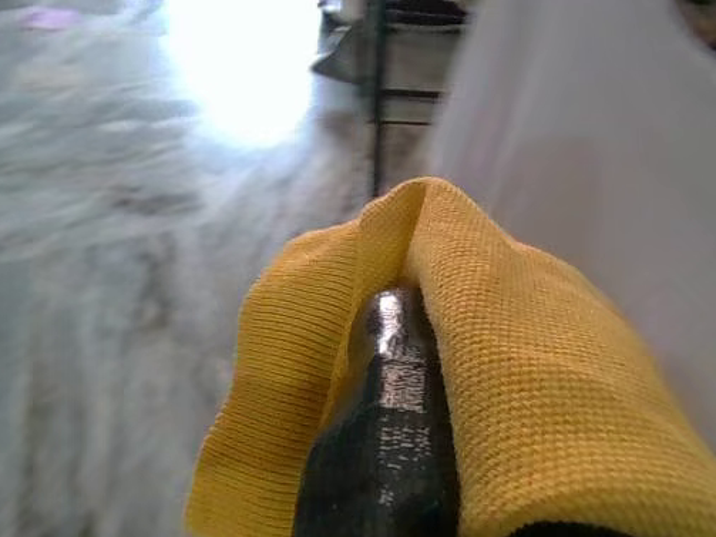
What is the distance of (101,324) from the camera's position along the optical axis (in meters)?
0.997

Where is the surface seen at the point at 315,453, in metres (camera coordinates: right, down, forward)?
(-0.005, 0.020, 0.064)

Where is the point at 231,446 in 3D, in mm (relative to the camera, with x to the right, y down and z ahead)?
(-21, 30, 98)

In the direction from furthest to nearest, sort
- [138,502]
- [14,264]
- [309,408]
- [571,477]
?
[14,264] → [138,502] → [309,408] → [571,477]

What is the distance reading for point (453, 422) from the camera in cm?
6.0

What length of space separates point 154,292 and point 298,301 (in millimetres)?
1008

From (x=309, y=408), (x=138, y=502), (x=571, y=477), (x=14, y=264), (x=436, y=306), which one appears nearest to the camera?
(x=571, y=477)

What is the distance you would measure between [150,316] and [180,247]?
171mm

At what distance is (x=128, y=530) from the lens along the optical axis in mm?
797

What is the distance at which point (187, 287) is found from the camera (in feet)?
3.489

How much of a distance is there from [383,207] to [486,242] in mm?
29

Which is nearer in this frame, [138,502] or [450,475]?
[450,475]

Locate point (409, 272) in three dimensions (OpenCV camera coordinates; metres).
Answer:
(0.009, 0.001, 0.100)

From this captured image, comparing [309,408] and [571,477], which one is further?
[309,408]

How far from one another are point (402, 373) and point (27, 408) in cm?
98.8

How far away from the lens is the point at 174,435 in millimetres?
875

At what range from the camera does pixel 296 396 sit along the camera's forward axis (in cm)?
9.5

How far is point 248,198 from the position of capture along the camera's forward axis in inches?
48.68

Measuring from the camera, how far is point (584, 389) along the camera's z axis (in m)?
0.057

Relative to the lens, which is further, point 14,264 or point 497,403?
point 14,264

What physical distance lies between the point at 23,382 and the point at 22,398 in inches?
1.04

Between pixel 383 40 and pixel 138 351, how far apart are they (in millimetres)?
612

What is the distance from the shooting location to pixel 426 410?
0.198 feet
